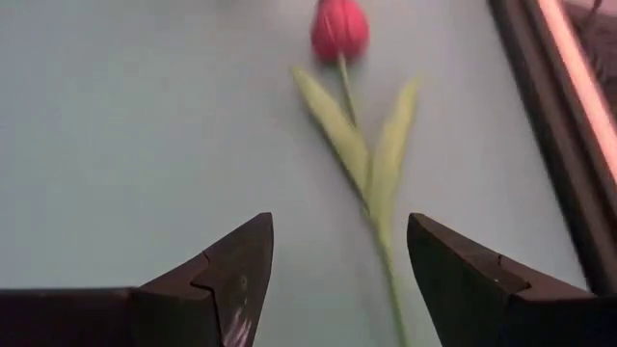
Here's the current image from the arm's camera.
aim check on the stem at x=341, y=57, tolerance 2.9 cm
Write 1 for yes and 0 for no.
=> 0
Which one, up or down in the camera frame, makes the tool point straight at the broad green leaf at x=343, y=134? Answer in a sentence.
=> It's up.
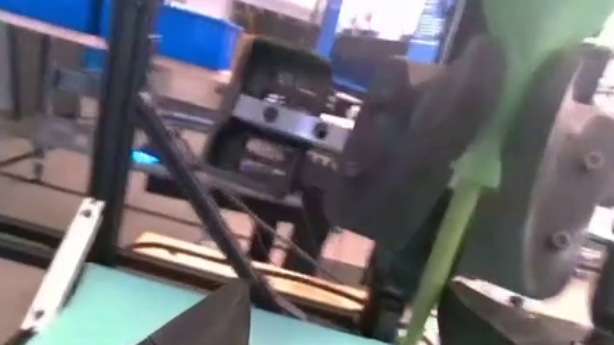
aim check on the green stem at x=442, y=269, tolerance 4.1 cm
Write 1 for yes and 0 for no.
=> 1
